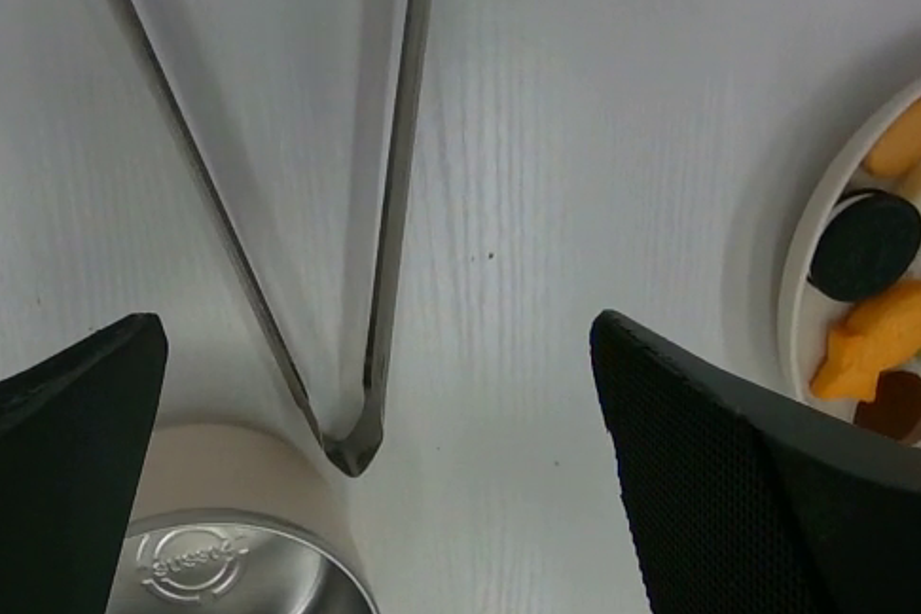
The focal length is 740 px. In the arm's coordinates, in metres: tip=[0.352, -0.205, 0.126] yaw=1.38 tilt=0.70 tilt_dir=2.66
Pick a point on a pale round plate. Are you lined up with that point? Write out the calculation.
Pale round plate: pixel (804, 309)
Where the gripper would land if it went straight down: (297, 229)
Error right in the picture ≈ 0.209 m
Error up in the picture ≈ -0.043 m
Picture right, in the arm's axes = (cos(yaw), sin(yaw)) = (cos(1.38), sin(1.38)) = (0.190, 0.982)
Picture up, in the arm's axes = (-sin(yaw), cos(yaw)) = (-0.982, 0.190)
Move = error right * picture right + error up * picture up = 0.209 * (0.190, 0.982) + (-0.043) * (-0.982, 0.190) = (0.082, 0.197) m
New position = tip + move = (0.352, -0.205) + (0.082, 0.197) = (0.434, -0.008) m
Distance to move = sqrt(0.082^2 + 0.197^2) = 0.213 m
Lined up (within 0.02 m)? 0.213 >= 0.02, so no
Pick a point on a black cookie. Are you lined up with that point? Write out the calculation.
Black cookie: pixel (872, 235)
Where the gripper would land if it went straight down: (297, 229)
Error right in the picture ≈ 0.221 m
Error up in the picture ≈ -0.009 m
Picture right, in the arm's axes = (cos(yaw), sin(yaw)) = (cos(1.38), sin(1.38)) = (0.190, 0.982)
Picture up, in the arm's axes = (-sin(yaw), cos(yaw)) = (-0.982, 0.190)
Move = error right * picture right + error up * picture up = 0.221 * (0.190, 0.982) + (-0.009) * (-0.982, 0.190) = (0.051, 0.215) m
New position = tip + move = (0.352, -0.205) + (0.051, 0.215) = (0.403, 0.010) m
Distance to move = sqrt(0.051^2 + 0.215^2) = 0.221 m
Lined up (within 0.02 m)? 0.221 >= 0.02, so no
